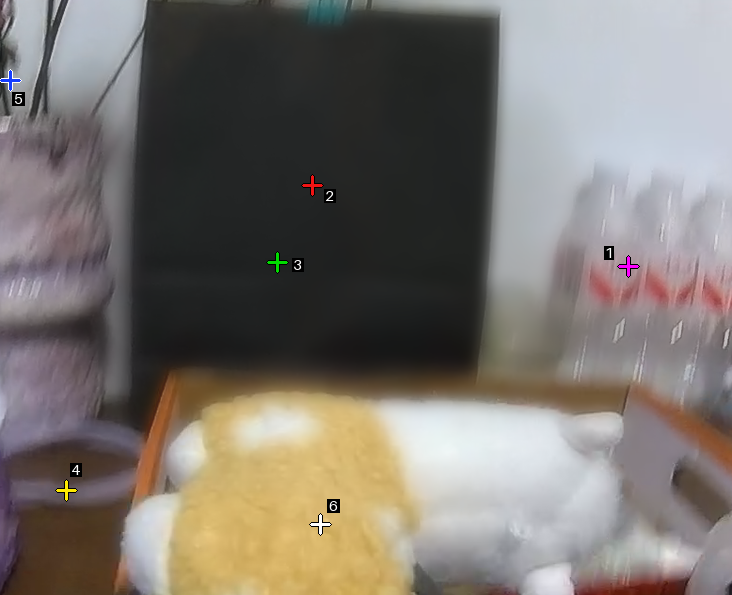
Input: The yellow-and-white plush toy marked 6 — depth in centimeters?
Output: 11.9
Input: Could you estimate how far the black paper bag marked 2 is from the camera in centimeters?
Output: 48.1
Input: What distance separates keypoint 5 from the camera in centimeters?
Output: 52.5
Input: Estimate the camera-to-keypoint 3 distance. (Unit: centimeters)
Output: 48.5
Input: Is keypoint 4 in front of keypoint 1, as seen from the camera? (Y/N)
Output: Y
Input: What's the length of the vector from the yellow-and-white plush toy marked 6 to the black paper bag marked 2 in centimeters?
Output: 38.1
